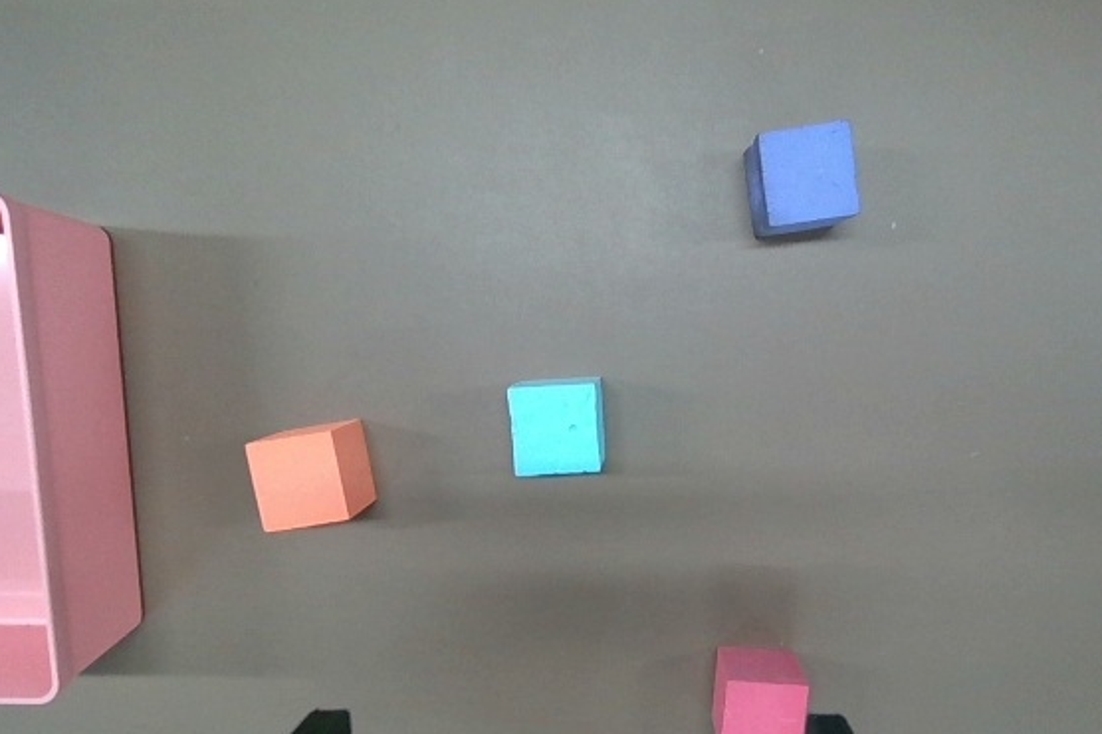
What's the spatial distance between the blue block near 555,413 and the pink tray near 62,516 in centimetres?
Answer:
Close to 32.7 cm.
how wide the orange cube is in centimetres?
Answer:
It measures about 7.9 cm.
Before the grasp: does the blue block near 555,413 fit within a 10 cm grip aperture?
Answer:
Yep.
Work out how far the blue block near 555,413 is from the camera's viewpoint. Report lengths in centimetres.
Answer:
Approximately 50.5 cm.
